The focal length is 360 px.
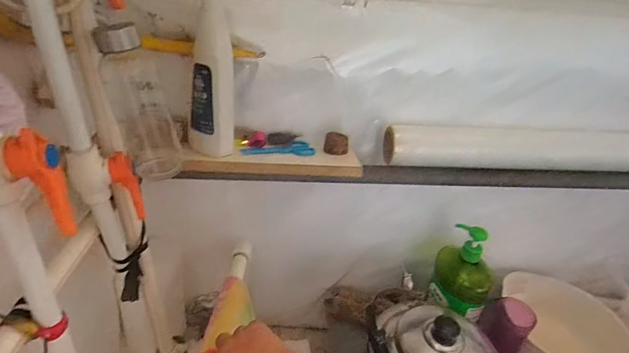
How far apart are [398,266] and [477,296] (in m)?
0.204

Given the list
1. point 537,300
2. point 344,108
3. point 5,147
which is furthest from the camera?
point 537,300

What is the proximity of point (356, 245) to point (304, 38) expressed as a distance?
46.5 centimetres

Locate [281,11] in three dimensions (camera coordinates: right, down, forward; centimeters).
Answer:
(-4.9, -24.5, 54.0)

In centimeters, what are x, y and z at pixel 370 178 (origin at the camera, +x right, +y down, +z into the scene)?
(9.5, 0.4, 61.8)

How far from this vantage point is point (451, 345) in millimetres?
571

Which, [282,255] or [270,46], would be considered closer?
[270,46]

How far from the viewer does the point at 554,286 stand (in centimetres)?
84.7

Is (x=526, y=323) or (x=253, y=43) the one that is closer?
(x=253, y=43)

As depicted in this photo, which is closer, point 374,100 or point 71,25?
point 71,25

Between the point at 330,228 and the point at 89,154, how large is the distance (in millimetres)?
524

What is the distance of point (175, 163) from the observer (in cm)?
45.2

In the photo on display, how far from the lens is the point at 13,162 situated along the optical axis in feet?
0.816

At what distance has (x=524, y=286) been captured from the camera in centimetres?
83.4

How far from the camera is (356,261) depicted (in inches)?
32.64

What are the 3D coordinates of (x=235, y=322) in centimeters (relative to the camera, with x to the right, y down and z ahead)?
(-12.2, 22.7, 56.5)

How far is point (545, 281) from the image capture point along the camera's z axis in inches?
33.71

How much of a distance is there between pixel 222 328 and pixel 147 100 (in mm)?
345

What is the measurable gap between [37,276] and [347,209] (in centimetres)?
56.8

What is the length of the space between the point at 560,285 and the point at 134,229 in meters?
0.900

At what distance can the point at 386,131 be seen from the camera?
64.7 cm

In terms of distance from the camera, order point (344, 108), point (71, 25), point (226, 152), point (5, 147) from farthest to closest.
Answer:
point (344, 108) > point (226, 152) > point (71, 25) > point (5, 147)

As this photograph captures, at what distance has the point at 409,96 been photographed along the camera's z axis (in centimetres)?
61.0
